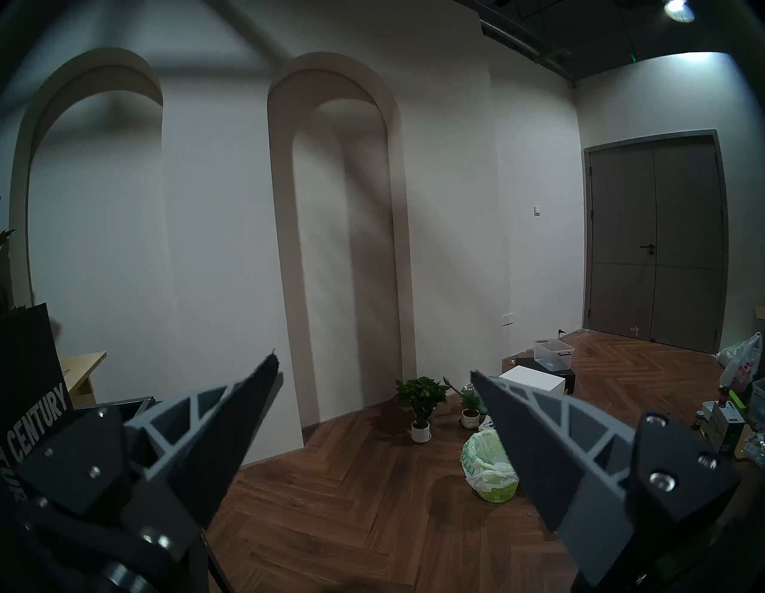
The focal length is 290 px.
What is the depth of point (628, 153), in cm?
261.5
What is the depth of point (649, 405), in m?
1.591
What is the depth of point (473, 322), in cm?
211.4
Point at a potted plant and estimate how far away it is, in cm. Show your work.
Location: (423, 392)
Opposite edges: (420, 377), (429, 439)
Apparent size = √((429 − 420)² + (439 − 377)²) = 63 px
True size ≈ 35.9 cm
Depth = focal length × true size ÷ apparent size = 290 × 35.9 ÷ 63 = 165.3 cm
